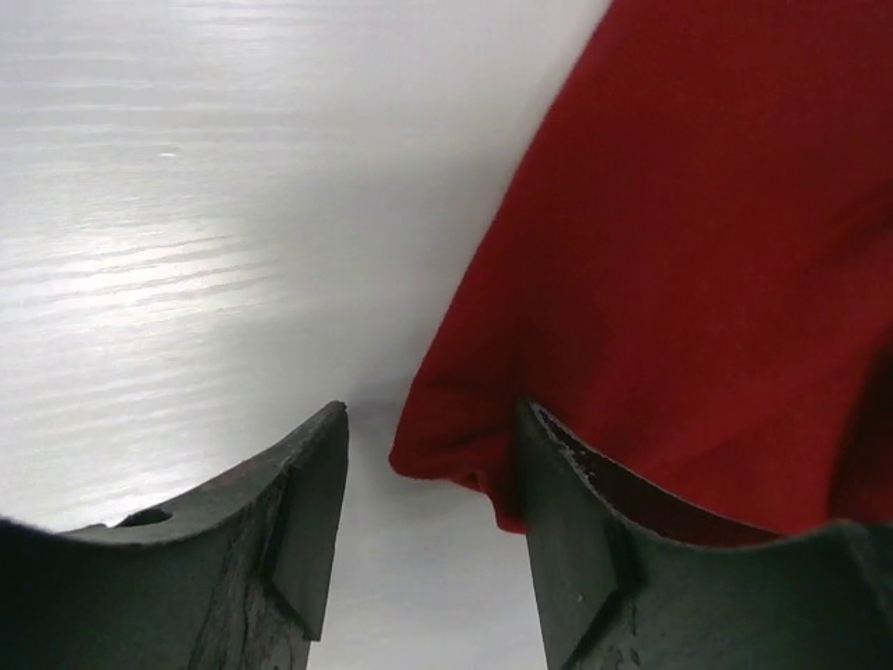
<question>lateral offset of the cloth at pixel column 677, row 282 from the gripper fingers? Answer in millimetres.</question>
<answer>70 mm to the right</answer>
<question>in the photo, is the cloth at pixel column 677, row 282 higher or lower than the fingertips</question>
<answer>higher</answer>
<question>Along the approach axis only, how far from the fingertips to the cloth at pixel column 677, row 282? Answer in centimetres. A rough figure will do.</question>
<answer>3 cm</answer>
